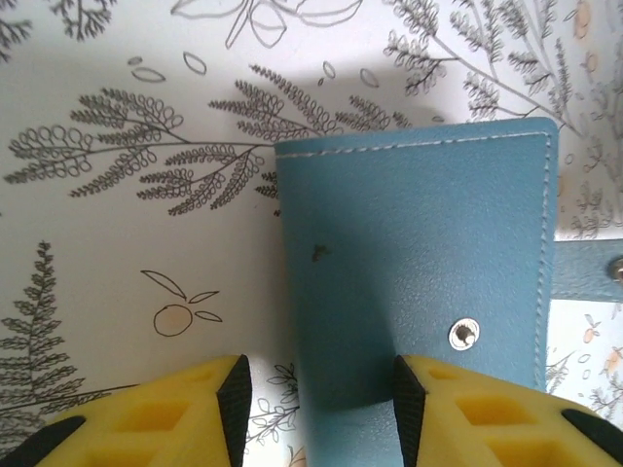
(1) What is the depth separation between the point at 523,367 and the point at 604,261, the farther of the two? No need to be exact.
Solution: Depth difference is 22 mm.
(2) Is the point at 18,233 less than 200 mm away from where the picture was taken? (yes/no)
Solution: Yes.
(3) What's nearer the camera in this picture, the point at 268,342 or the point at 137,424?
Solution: Closer: the point at 137,424
